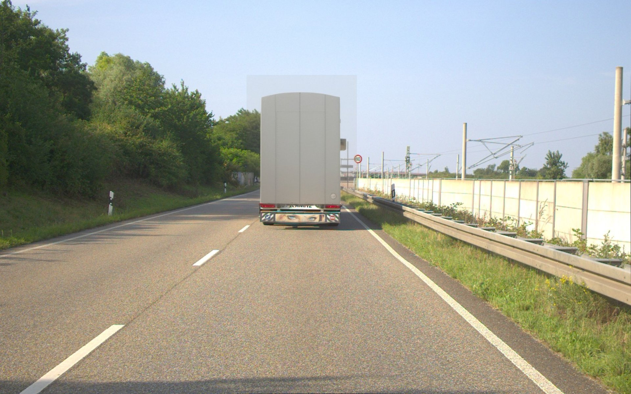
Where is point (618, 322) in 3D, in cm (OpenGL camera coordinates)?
(309, -131, -1143)

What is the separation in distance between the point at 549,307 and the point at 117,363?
5.44 metres

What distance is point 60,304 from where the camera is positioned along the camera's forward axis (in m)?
13.5

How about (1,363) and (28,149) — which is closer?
(1,363)

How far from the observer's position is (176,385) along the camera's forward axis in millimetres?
8479

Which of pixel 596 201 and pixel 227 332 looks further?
pixel 596 201

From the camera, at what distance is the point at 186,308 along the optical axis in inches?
523

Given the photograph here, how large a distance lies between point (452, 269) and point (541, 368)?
9271 millimetres

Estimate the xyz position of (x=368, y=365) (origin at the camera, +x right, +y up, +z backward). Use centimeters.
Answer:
(45, -141, -925)

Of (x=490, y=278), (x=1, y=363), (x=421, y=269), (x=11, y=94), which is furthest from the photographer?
(x=11, y=94)

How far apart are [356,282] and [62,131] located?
31.9 m

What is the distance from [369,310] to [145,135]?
6503cm

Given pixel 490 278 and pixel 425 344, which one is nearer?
pixel 425 344

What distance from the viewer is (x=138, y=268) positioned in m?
18.8

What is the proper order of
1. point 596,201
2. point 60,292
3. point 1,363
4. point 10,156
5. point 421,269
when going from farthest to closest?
point 596,201 > point 10,156 > point 421,269 > point 60,292 > point 1,363

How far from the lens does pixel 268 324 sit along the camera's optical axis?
12.0 m

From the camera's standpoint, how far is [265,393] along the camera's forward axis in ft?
26.8

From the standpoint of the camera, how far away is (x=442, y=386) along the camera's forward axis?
27.9 ft

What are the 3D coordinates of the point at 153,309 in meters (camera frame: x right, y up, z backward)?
(-1.87, -1.35, -13.15)

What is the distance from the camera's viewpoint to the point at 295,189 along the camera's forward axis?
104 feet

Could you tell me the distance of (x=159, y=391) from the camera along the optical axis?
323 inches

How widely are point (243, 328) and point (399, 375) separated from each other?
3.12m

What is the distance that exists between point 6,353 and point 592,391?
16.3 ft
